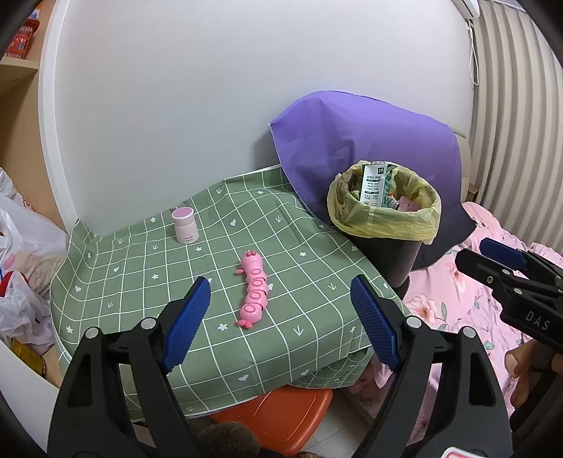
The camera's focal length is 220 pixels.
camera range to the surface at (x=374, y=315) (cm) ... 8.2
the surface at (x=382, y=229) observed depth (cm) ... 31.7
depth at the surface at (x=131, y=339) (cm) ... 5.8
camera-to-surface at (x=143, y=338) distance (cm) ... 6.1
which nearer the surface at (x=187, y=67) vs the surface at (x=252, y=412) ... surface at (x=187, y=67)
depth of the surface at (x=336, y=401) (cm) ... 64.9
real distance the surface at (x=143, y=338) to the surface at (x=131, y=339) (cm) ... 0.5
